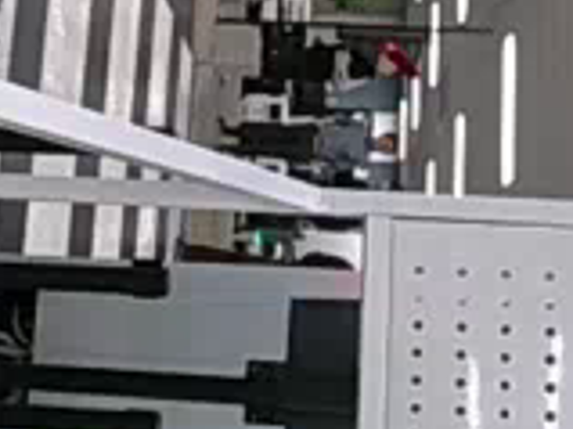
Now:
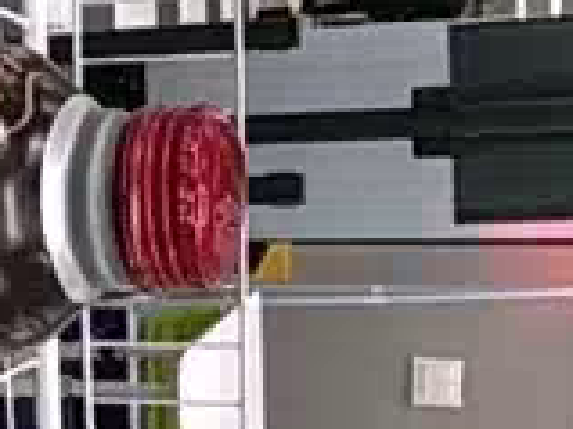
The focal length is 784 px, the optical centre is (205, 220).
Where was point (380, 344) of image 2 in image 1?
out of view
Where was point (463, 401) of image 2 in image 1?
out of view
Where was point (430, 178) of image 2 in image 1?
hidden
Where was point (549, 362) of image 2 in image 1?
out of view
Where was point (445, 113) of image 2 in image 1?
[273, 385]
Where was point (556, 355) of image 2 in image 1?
out of view
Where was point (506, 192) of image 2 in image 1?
out of view
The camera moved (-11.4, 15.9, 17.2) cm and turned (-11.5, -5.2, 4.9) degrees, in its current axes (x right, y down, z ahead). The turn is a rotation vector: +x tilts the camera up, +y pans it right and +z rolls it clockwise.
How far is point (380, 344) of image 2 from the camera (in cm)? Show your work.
In image 1: out of view, so can't triangulate
Estimated depth: about 197.0 cm
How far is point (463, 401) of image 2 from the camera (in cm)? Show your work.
In image 1: out of view, so can't triangulate
Estimated depth: about 191.7 cm
